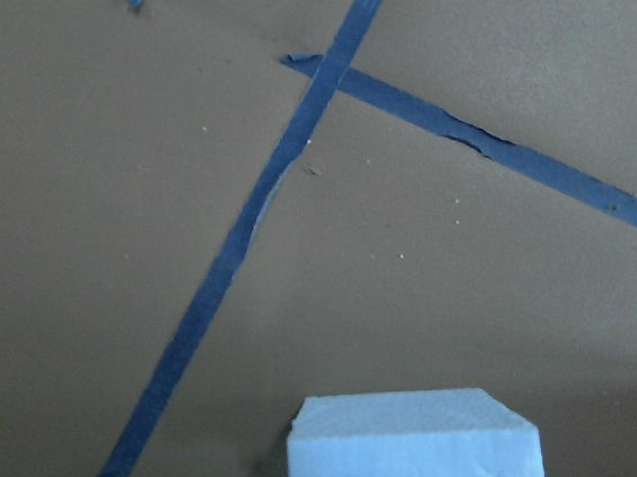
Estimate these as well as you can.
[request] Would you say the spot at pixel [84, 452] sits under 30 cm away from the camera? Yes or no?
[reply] Yes
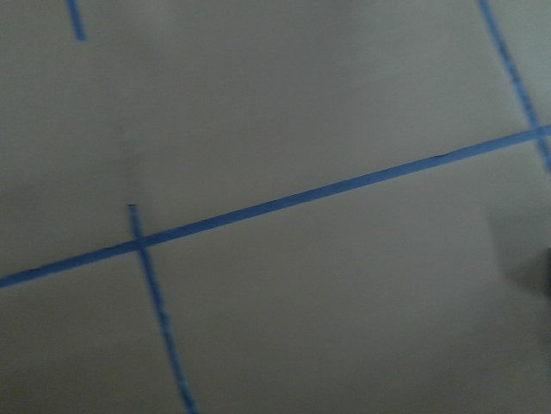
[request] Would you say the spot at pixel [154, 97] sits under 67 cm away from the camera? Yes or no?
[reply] Yes
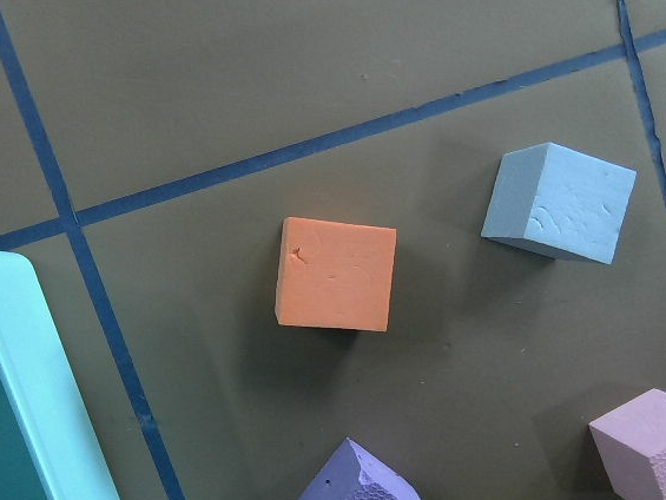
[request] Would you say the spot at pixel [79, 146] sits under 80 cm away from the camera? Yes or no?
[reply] Yes
